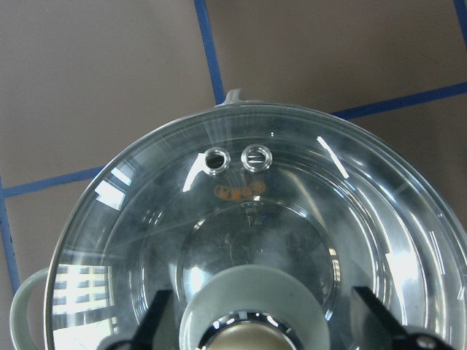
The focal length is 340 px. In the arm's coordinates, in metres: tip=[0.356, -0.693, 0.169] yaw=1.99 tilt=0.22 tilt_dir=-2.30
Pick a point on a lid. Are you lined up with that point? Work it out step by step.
Lid: pixel (234, 164)
Where the gripper would land: (260, 299)
Offset right in the image: about -0.016 m
Offset up in the image: about 0.072 m
Image right, in the arm's axes = (cos(yaw), sin(yaw)) = (cos(1.99), sin(1.99)) = (-0.407, 0.913)
Image up, in the arm's axes = (-sin(yaw), cos(yaw)) = (-0.913, -0.407)
Move = offset right * image right + offset up * image up = -0.016 * (-0.407, 0.913) + 0.072 * (-0.913, -0.407) = (-0.059, -0.044) m
Goal = tip + move = (0.356, -0.693) + (-0.059, -0.044) = (0.297, -0.737) m
Length of the move = sqrt((-0.059)^2 + (-0.044)^2) = 0.074 m
Lined up (within 0.02 m)? 0.074 >= 0.02, so no
